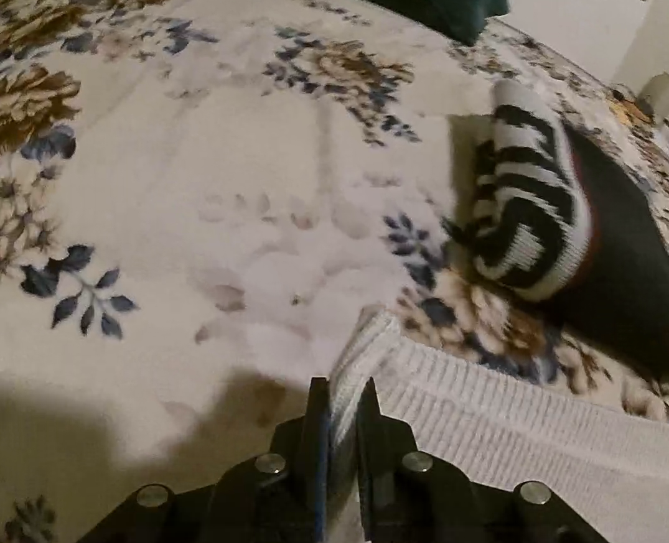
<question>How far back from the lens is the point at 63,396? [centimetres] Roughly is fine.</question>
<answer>15 centimetres</answer>
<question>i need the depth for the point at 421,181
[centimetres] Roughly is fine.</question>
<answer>31 centimetres</answer>
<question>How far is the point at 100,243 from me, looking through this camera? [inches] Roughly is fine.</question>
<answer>8 inches</answer>
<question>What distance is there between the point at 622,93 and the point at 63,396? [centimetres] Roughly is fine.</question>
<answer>182 centimetres</answer>
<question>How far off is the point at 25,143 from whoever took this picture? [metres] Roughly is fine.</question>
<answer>0.23 metres</answer>
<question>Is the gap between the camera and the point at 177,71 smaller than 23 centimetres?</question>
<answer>no</answer>
